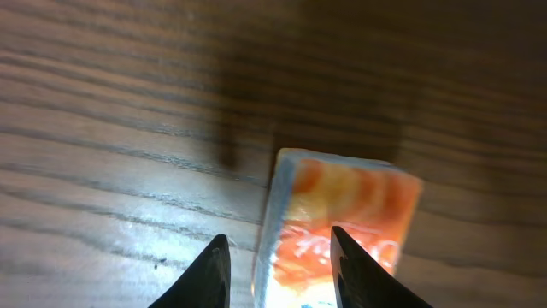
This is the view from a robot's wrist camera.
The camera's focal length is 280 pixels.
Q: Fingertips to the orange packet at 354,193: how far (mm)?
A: 38
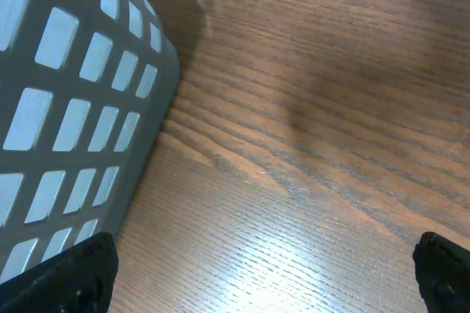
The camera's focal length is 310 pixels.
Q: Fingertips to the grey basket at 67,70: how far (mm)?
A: 104
